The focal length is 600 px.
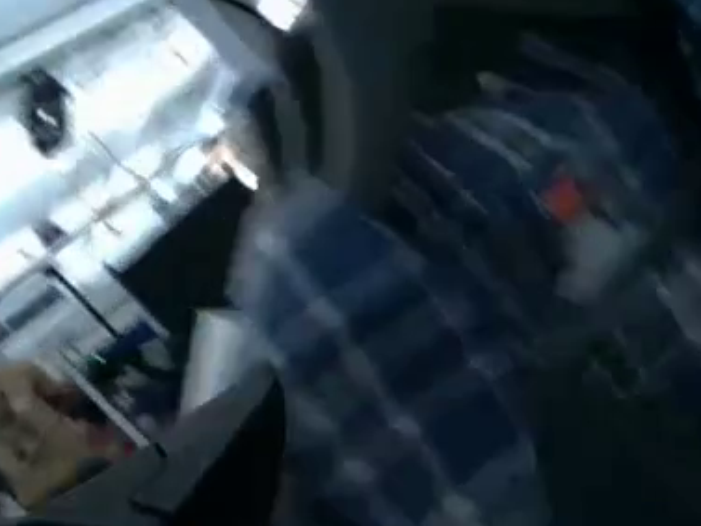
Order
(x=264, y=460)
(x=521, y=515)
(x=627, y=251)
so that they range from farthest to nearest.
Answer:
(x=627, y=251)
(x=521, y=515)
(x=264, y=460)

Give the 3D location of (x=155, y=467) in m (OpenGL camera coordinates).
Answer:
(-0.022, -0.023, -0.067)

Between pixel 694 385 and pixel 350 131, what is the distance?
0.162 meters

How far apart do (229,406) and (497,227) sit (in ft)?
0.461

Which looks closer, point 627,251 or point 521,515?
point 521,515

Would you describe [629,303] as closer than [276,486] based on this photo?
No

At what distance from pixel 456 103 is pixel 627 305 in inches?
3.88

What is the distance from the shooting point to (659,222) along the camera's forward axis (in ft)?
0.760

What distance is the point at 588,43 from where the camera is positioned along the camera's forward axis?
24.4cm

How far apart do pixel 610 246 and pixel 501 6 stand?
9.6 centimetres

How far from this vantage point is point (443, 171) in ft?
0.671

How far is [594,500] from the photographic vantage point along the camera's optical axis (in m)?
0.079

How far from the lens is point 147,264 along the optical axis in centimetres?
299.3

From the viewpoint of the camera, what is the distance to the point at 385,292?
0.171m

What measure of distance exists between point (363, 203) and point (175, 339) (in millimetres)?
2942

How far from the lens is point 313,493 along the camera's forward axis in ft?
0.498

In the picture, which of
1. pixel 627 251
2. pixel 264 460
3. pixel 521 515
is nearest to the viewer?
pixel 264 460

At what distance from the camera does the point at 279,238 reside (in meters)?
0.174

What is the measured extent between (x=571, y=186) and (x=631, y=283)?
0.139 feet

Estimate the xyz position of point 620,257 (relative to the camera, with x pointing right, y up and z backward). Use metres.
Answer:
(0.099, 0.002, -0.221)

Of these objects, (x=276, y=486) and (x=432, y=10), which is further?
(x=432, y=10)

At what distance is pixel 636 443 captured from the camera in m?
0.073

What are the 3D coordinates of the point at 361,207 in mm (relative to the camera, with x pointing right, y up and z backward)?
(3, 16, -181)
